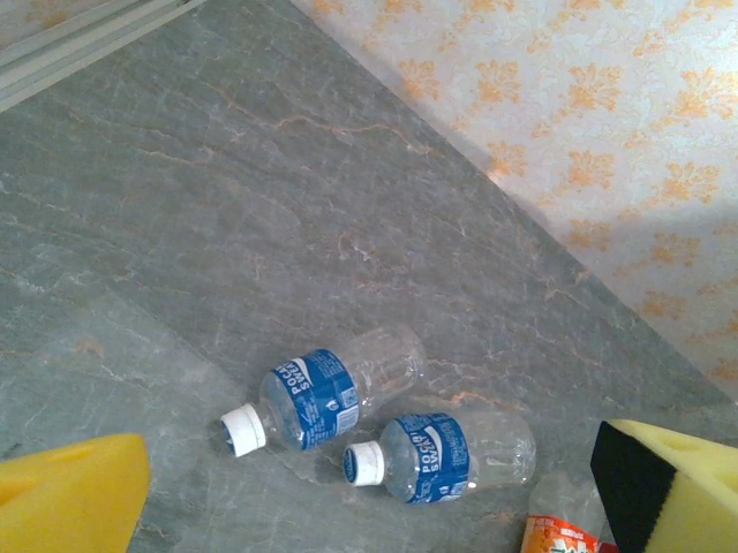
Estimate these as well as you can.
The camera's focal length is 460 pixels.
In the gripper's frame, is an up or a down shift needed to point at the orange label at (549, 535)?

down

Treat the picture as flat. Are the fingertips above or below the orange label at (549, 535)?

above

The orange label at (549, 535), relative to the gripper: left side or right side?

right

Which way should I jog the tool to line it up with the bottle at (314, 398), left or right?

left

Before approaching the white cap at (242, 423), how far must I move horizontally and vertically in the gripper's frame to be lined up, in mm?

left: 84 millimeters and down: 146 millimeters

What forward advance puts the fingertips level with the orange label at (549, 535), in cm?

about 17.9 centimeters

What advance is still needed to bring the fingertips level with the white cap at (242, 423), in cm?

about 15.8 centimeters

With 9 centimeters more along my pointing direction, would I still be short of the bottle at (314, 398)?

yes

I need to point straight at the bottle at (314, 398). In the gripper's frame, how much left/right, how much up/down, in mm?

left: 37 millimeters and down: 136 millimeters

